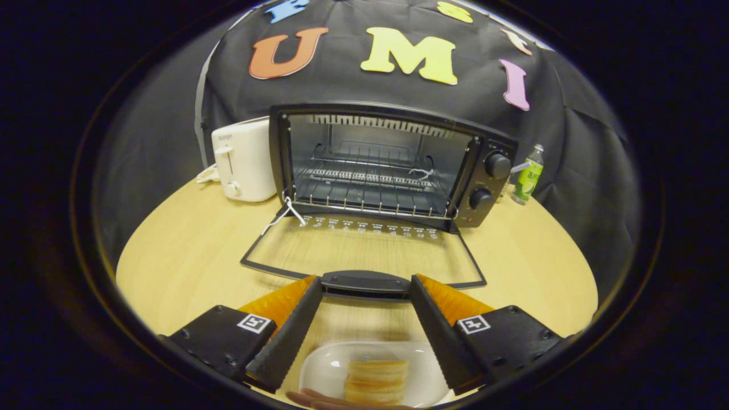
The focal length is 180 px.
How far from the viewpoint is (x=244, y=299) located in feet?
0.46

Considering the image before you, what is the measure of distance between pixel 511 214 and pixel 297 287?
0.48 m

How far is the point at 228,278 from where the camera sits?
15.8 cm

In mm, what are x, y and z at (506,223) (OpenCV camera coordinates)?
(305, 41, 322)

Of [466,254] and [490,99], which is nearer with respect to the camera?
[466,254]

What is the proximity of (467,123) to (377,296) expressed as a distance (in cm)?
23.8

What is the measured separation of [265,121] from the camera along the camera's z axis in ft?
0.74

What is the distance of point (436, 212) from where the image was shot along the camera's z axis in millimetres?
273

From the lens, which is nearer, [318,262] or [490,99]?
[318,262]

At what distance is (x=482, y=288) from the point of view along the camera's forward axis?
0.18 meters

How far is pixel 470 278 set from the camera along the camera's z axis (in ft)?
0.66

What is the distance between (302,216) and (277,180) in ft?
0.28

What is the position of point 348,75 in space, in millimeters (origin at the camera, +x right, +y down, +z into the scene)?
(-75, -541, 483)

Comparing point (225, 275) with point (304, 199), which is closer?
point (225, 275)

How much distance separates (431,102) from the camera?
542 millimetres

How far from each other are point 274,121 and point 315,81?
505 millimetres

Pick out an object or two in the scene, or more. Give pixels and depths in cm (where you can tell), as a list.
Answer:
- toaster oven [386,165]: 43.7 cm
- white plate [324,369]
- stacked food [377,378]

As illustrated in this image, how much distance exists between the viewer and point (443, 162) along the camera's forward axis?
29.6 cm
